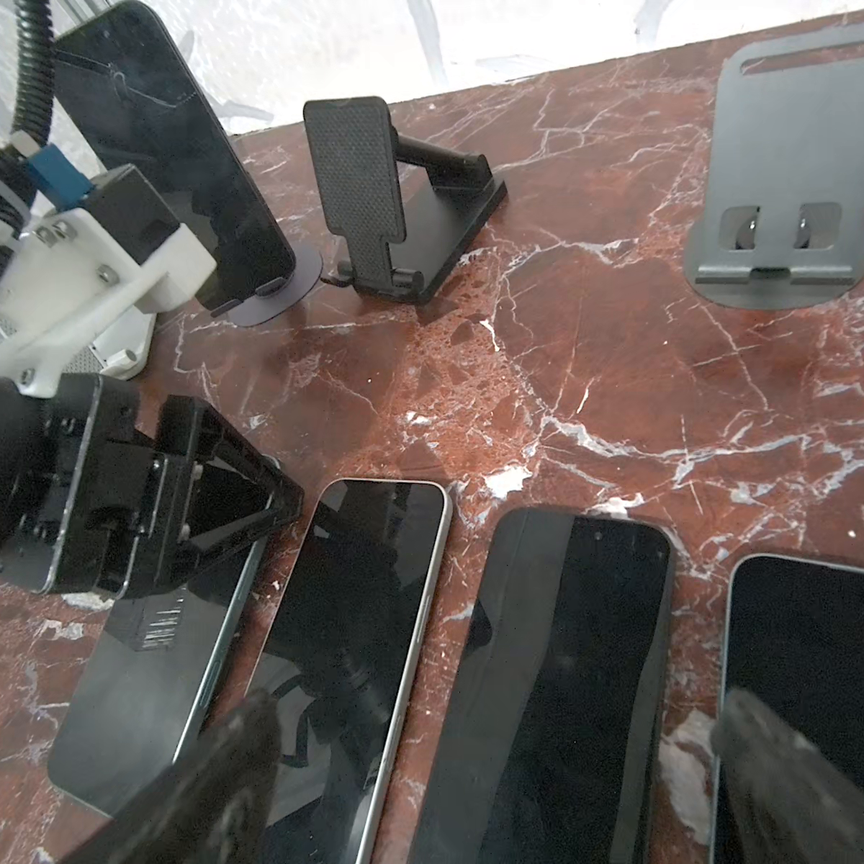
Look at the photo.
To center the grey stand located at (x=780, y=232) on the gripper's axis, what sideways and vertical motion is required in inches?
Answer:
Right: 4.8in and up: 2.7in.
Suppose you drive the end effector forward by 4in. Would you still come up short of the grey stand located at (x=780, y=232)?
Answer:
Yep.
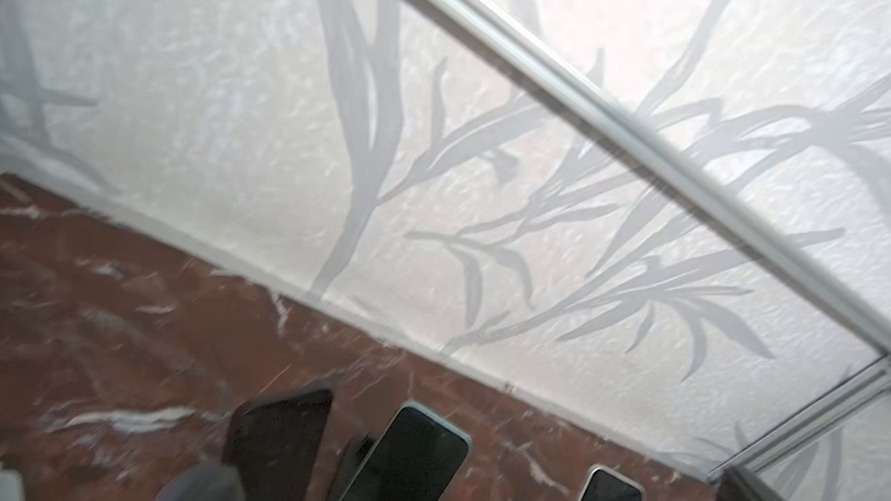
Suppose you drive the end effector forward by 10in. Would you still come up short of the dark phone located at (x=276, y=432)?
Answer:
Nope.
